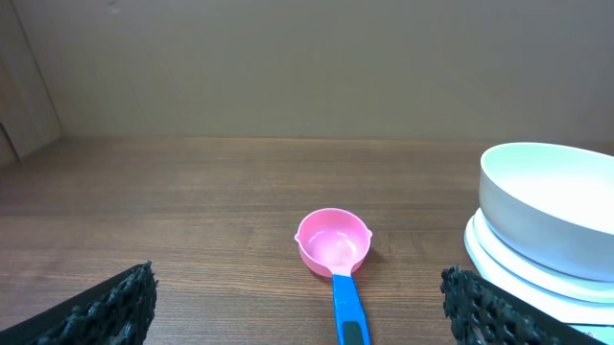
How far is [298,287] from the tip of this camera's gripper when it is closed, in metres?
0.222

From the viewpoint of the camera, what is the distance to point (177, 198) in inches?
17.33

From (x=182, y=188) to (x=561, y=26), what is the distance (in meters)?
0.661

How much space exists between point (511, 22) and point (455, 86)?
0.127m

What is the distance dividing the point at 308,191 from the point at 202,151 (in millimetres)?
236

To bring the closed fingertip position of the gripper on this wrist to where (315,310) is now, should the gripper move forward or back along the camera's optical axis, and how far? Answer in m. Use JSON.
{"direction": "forward", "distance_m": 0.185}

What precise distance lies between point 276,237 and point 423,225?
18.1cm

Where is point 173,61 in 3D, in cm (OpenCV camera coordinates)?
(-24.9, -20.7, 57.2)

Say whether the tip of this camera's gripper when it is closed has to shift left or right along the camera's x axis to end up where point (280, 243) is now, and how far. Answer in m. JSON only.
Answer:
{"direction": "left", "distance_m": 0.030}

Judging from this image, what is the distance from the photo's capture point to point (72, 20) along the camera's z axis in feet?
1.794

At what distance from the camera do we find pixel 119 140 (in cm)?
62.6

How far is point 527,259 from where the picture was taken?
0.897 feet

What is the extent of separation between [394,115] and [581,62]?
0.323m

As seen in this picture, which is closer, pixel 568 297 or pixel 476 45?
pixel 568 297

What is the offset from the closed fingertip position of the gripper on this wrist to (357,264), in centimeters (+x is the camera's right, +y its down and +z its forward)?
(4.9, 5.5, 20.7)

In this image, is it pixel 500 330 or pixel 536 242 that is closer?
pixel 500 330

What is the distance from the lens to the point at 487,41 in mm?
525

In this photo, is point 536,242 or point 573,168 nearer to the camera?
point 536,242

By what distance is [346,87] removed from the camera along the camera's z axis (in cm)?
57.8

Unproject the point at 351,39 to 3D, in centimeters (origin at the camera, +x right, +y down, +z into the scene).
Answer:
(7.6, -23.2, 53.7)

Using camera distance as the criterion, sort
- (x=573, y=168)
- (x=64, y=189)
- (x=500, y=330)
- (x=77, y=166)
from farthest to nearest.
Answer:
(x=77, y=166) > (x=64, y=189) > (x=573, y=168) > (x=500, y=330)

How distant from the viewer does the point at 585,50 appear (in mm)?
522

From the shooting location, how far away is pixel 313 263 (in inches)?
12.14

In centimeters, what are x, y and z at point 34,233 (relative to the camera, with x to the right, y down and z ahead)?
(-33.4, 7.3, 37.6)

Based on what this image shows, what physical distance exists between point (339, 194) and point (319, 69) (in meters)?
0.249

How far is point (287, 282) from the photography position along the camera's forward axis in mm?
310

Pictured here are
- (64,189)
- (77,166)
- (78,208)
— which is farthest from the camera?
(77,166)
